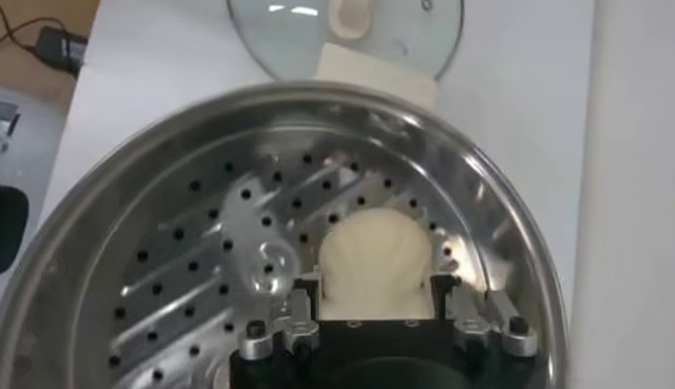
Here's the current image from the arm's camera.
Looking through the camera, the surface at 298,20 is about 18.0 inches away.
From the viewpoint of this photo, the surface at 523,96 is 20.0 inches away.
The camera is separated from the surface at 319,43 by 18.0 inches.
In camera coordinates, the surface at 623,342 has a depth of 17.9 inches.
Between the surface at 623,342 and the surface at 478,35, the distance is 16.2 inches.
